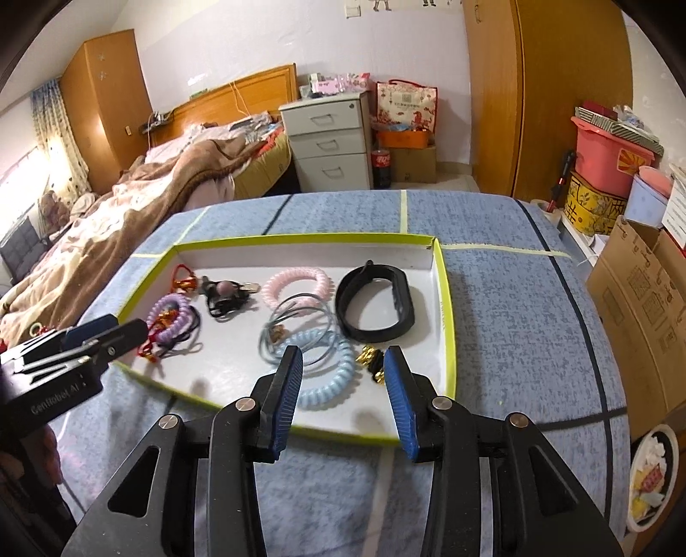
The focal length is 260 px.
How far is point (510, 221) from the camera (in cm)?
24.4
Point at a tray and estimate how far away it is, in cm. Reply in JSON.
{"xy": [213, 370], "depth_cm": 16.9}
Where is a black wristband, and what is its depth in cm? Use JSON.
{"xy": [358, 277], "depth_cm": 19.4}
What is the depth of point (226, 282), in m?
0.22
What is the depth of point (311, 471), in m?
0.12
